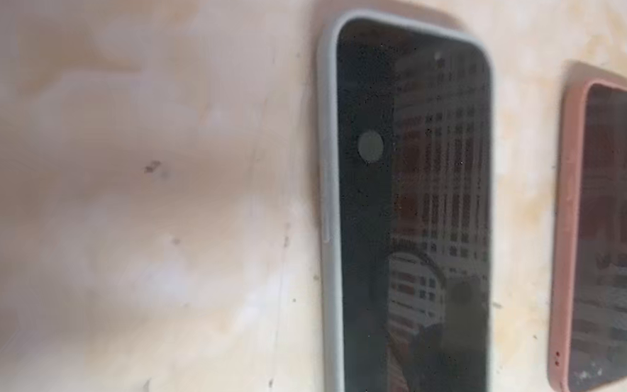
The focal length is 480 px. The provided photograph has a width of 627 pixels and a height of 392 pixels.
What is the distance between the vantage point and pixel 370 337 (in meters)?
0.157

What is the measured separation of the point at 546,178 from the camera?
0.216m

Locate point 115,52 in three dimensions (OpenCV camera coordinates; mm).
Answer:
(-48, -33, 135)

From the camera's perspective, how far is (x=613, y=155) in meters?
0.223

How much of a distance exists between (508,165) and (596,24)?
9.5 cm

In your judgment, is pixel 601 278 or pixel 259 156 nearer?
pixel 259 156

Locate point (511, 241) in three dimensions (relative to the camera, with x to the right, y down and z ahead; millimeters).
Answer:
(90, 19, 205)

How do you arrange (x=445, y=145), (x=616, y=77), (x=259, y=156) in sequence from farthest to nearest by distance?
(x=616, y=77) > (x=445, y=145) > (x=259, y=156)

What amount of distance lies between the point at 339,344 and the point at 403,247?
1.51 inches

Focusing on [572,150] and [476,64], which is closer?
[476,64]

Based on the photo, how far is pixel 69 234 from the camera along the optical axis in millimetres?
129

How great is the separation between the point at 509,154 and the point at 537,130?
0.074ft

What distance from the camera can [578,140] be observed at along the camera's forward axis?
21.0 cm

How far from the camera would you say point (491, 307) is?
0.601 ft

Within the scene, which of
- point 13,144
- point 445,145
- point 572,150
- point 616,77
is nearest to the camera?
point 13,144

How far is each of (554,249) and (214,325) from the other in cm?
16.6

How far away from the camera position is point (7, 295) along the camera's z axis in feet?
0.402

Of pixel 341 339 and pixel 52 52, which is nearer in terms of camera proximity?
pixel 52 52

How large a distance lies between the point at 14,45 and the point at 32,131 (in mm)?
18

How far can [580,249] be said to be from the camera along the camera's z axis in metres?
0.212

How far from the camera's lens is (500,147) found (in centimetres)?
20.2

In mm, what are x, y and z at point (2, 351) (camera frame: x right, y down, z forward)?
(-71, 35, 122)
